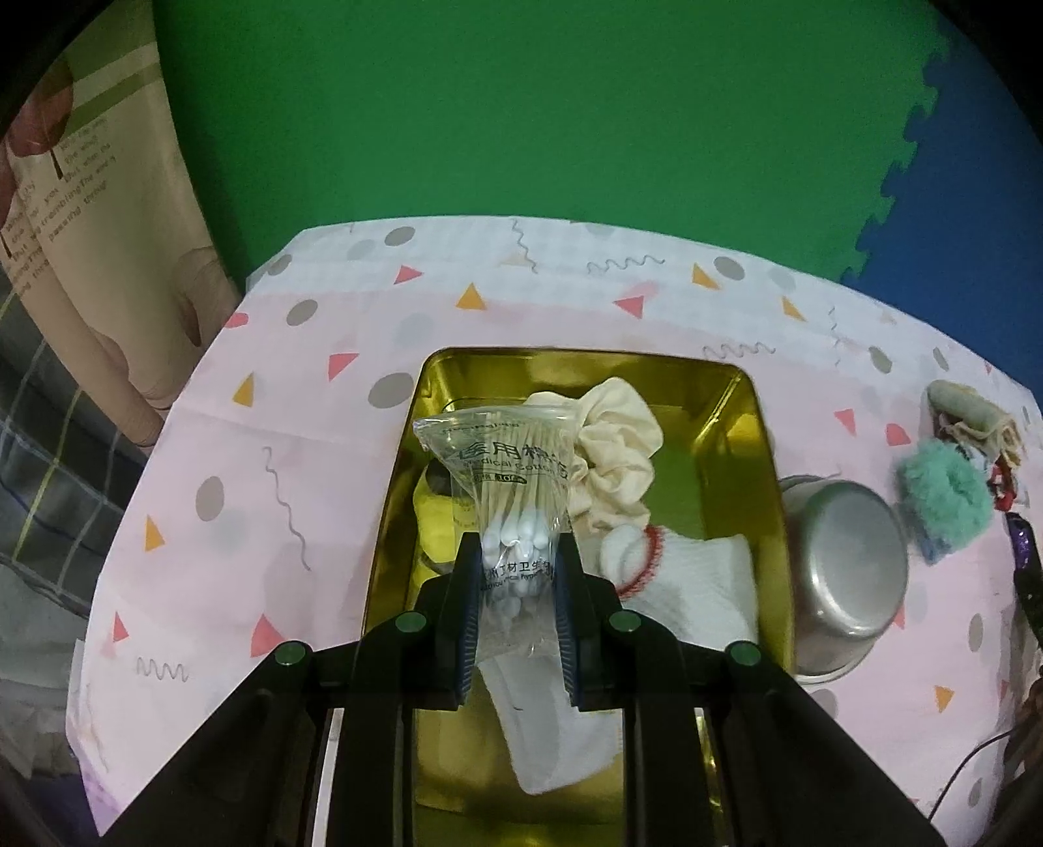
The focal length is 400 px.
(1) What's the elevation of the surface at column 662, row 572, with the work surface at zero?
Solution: Its height is 5.0 cm.
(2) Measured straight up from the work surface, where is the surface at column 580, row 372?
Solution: Its height is 3.0 cm.
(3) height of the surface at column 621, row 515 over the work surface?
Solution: Its height is 2.2 cm.
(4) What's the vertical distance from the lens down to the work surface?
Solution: The camera is at 19.9 cm.
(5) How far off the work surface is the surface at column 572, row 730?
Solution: Its height is 2.6 cm.
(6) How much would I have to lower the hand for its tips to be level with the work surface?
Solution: The tips are 6.8 cm up.
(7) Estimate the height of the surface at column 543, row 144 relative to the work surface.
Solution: It's 7.8 cm up.
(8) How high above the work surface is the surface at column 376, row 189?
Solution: It's 3.4 cm up.
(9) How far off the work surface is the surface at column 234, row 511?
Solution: It's 0.0 cm up.
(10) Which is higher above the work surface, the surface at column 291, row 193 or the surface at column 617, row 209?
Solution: The surface at column 291, row 193 is higher.
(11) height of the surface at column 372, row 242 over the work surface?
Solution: It's 0.0 cm up.
